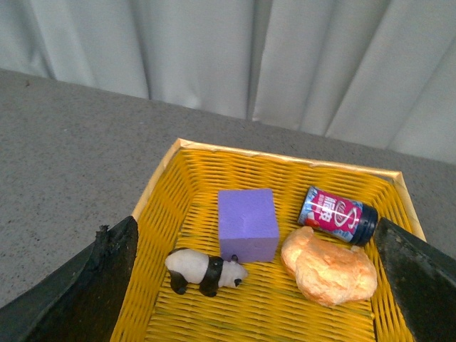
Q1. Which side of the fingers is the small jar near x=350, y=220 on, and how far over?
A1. 12.1 centimetres right.

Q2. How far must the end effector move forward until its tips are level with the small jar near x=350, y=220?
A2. Around 15.7 centimetres.

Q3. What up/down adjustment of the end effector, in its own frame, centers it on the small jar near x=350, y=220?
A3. 12.5 centimetres down.

